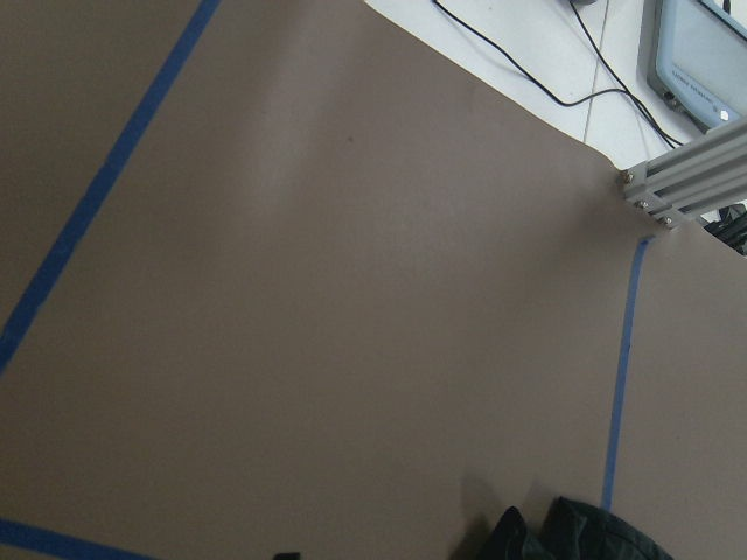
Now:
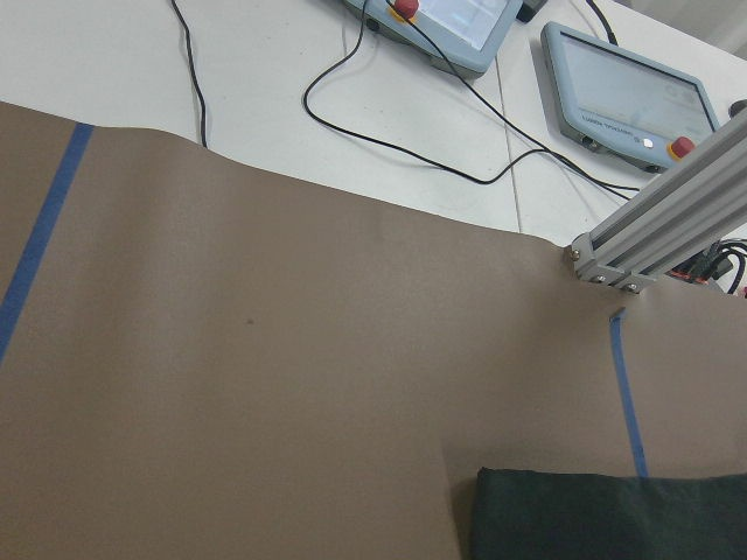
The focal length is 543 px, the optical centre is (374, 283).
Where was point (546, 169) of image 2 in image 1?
[621, 110]
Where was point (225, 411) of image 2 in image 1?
[319, 200]
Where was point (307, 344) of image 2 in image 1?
[391, 173]
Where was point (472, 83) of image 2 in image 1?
[579, 8]
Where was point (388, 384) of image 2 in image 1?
[445, 225]
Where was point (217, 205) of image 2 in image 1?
[345, 36]
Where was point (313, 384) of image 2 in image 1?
[388, 204]
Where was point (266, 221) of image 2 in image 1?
[382, 62]
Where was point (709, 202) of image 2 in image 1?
out of view
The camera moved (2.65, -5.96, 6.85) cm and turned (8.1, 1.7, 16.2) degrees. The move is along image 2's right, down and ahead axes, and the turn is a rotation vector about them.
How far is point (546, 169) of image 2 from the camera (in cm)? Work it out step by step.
Same point in image 1: (621, 110)
Lens distortion: small
Corrected for the turn = (621, 110) rotated by (-8.1, -1.7, -16.2) degrees = (548, 136)
Disparity in y = 136 − 169 = -33 px
Pixels from centre = 136 − 283 = -147 px
Depth = (focal length × move down − pixels from centre × move ahead) / disparity = (543 × (-5.96) − (-147) × 6.85) / (-33) = (-3236.28 − (-1006.95)) / (-33) = -2229.33 / (-33) = 67.6 cm
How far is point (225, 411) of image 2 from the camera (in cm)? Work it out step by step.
Same point in image 1: (319, 200)
Lens distortion: small
Corrected for the turn = (319, 200) rotated by (-8.1, -1.7, -16.2) degrees = (293, 297)
Disparity in y = 297 − 411 = -114 px
Pixels from centre = 297 − 283 = 14 px
Depth = (focal length × move down − pixels from centre × move ahead) / disparity = (543 × (-5.96) − 14 × 6.85) / (-114) = (-3236.28 − 95.9) / (-114) = -3332.18 / (-114) = 29.2 cm
